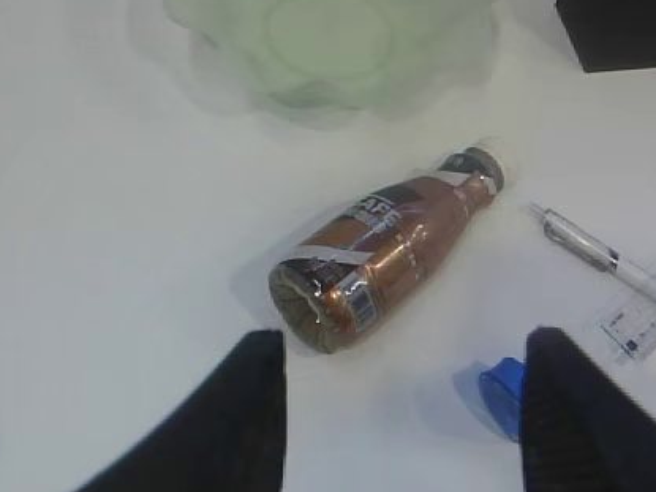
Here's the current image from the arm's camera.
Question: Assess if the spot at [429, 151] is at a larger distance from the camera than the coffee at [388, 244]. Write 1 for yes and 0 for no.
Answer: 1

Question: Give me the range from the camera to the spot at [568, 239]. Use inches.
Answer: About 18.3 in.

Question: Estimate the real-world distance between the coffee at [388, 244] and the spot at [429, 151]. Use inches.
Answer: About 4.9 in.

